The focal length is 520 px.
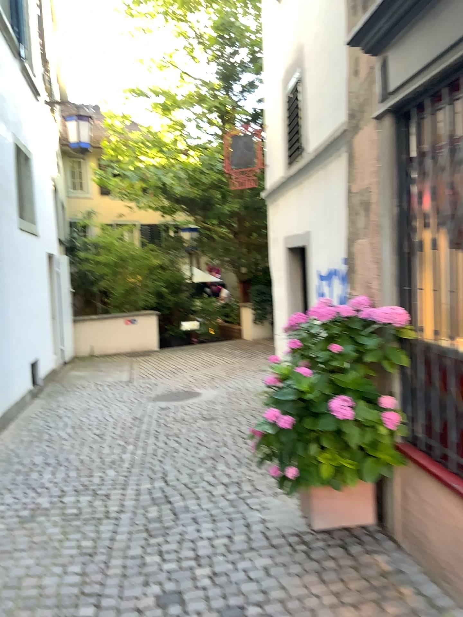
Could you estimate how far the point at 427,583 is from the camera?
2.39 m

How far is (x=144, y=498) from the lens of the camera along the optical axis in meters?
3.65

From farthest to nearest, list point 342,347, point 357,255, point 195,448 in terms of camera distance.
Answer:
point 195,448, point 357,255, point 342,347

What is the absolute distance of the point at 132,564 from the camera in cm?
277

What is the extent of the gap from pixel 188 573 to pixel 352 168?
2.63 metres

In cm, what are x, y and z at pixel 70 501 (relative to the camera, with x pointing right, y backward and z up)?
(-114, -365, -141)

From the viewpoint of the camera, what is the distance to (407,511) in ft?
8.91

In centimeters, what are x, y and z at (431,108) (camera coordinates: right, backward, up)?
(92, -237, 89)

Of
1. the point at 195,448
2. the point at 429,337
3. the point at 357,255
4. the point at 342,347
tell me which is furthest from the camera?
the point at 195,448

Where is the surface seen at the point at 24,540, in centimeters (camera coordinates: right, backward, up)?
(-123, -307, -142)

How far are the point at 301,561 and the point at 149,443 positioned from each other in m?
2.61

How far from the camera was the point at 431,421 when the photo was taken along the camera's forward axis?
8.38 feet

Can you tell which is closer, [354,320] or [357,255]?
[354,320]

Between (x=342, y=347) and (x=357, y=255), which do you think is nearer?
(x=342, y=347)

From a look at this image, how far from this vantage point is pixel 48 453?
480cm

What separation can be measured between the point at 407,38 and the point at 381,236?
96 centimetres

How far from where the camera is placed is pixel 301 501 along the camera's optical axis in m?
2.94

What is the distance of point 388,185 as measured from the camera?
2.69m

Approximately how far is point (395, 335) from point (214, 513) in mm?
1688

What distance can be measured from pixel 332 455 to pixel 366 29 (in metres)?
2.22

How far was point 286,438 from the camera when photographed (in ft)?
9.20

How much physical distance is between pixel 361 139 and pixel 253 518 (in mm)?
2458
